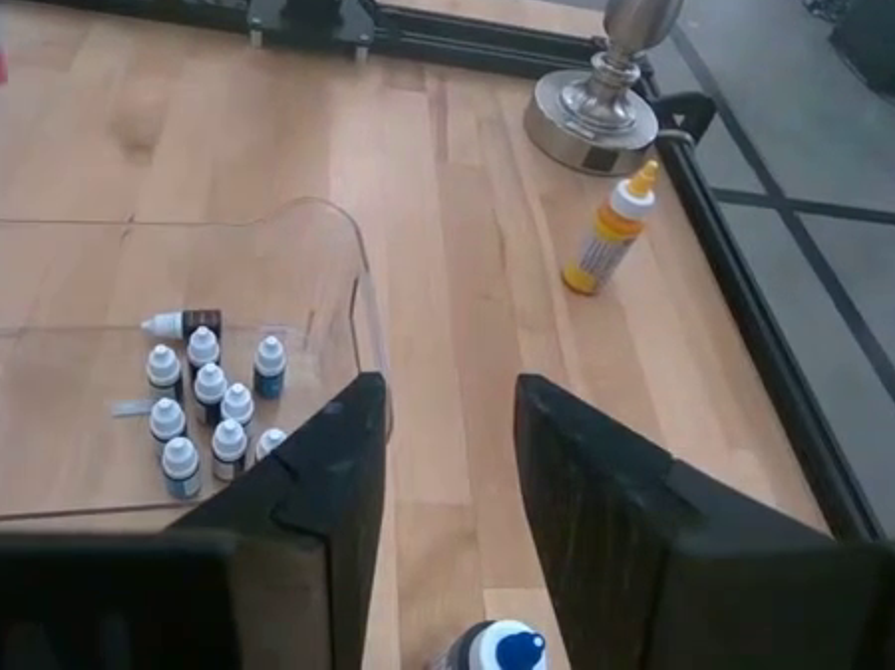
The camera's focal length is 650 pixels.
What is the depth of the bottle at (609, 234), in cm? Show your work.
Physical size ≈ 11.2 cm
Endpoints: (571, 289), (658, 165)
Apparent size = √((658 - 571)² + (289 - 165)²) = 151 px
Depth = focal length · physical size / apparent size = 650 · 11.2 / 151 = 48.2 cm
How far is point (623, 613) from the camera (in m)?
0.069
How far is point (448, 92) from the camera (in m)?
0.657
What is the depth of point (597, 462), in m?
0.075
